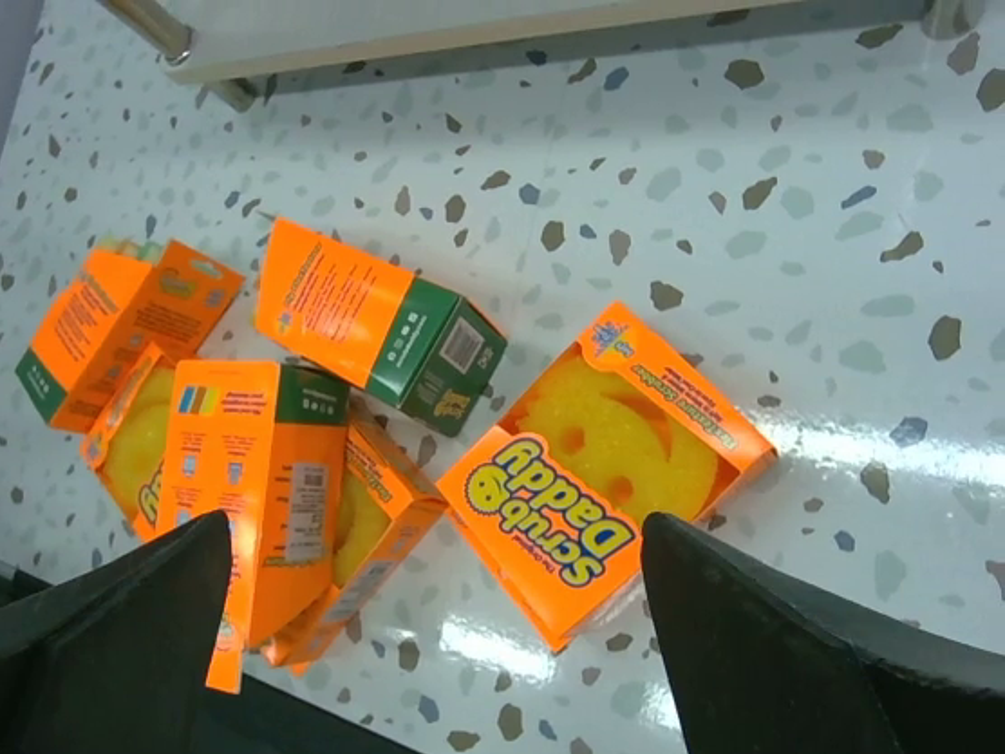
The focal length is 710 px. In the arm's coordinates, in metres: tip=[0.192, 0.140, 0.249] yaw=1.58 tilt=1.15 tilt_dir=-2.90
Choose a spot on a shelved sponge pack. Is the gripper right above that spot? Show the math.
Shelved sponge pack: at (403, 339)
Spot straight below the gripper: (659, 571)
Error right in the picture: about -0.105 m
Error up in the picture: about 0.116 m
Picture right, in the arm's axes = (cos(yaw), sin(yaw)) = (cos(1.58), sin(1.58)) = (-0.009, 1.000)
Picture up, in the arm's axes = (-sin(yaw), cos(yaw)) = (-1.000, -0.009)
Move = error right * picture right + error up * picture up = -0.105 * (-0.009, 1.000) + 0.116 * (-1.000, -0.009) = (-0.115, -0.106) m
New position = tip + move = (0.192, 0.140) + (-0.115, -0.106) = (0.077, 0.034) m
Distance to move = sqrt((-0.115)^2 + (-0.106)^2) = 0.156 m
Lined up (within 0.02 m)? 0.156 >= 0.02, so no
